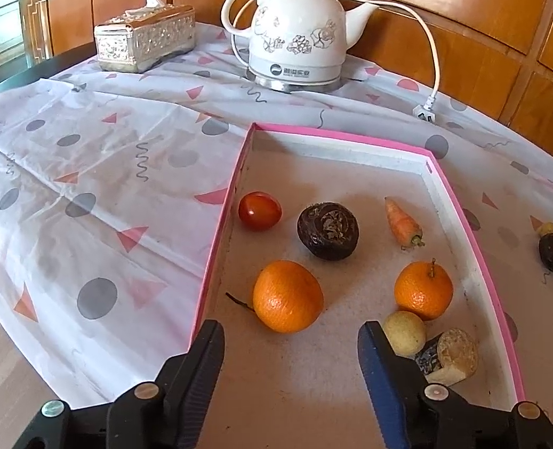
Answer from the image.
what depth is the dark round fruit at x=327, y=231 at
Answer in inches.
The camera is 9 in from the dark round fruit at x=327, y=231.

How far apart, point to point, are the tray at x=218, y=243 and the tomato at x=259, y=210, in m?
It's about 0.04 m.

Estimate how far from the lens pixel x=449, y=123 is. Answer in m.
Depth: 0.46 m.

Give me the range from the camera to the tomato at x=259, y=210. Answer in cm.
23 cm.

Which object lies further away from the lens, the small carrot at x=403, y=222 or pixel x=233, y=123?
Pixel x=233, y=123 is deeper.

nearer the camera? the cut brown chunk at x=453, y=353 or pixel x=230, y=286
The cut brown chunk at x=453, y=353 is closest.

